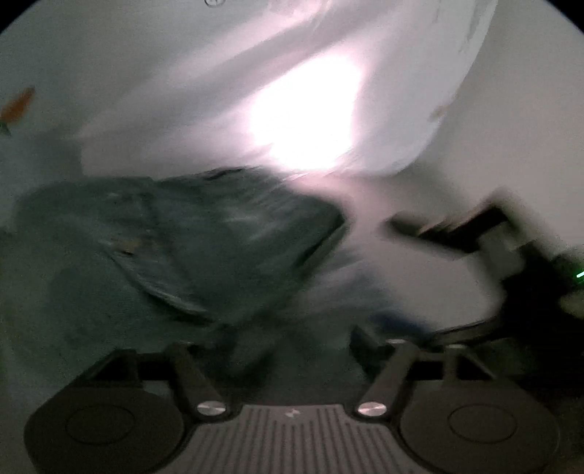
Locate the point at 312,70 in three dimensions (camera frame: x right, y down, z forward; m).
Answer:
(0.028, -0.303, 0.348)

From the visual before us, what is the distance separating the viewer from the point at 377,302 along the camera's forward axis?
27.5 centimetres

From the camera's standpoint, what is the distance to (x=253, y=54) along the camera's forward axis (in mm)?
290

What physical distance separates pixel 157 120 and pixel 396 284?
37.1 cm

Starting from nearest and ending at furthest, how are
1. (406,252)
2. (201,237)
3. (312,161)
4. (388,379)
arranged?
1. (388,379)
2. (201,237)
3. (406,252)
4. (312,161)

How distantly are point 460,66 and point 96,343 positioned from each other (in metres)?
0.81

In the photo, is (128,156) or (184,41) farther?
(128,156)

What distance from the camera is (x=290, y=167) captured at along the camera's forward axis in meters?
0.48

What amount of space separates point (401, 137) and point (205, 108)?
43.0cm

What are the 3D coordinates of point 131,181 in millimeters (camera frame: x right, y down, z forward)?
(-226, -116, 319)

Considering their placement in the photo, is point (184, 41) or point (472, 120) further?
point (472, 120)

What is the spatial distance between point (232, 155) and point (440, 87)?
1.640 ft

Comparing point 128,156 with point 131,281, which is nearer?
point 131,281

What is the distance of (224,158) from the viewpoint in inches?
15.66

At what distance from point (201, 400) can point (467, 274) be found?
42.8 cm

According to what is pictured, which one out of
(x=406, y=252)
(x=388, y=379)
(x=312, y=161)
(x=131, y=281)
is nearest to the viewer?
(x=388, y=379)

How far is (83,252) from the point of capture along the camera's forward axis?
0.22 meters

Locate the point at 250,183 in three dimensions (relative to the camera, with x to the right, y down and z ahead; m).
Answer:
(-0.064, -0.118, 0.382)

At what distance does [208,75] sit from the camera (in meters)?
0.28

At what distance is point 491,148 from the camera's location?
486 millimetres

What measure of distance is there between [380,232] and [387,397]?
0.34 metres

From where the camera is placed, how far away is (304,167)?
49.1 cm

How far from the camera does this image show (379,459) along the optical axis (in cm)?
4.3
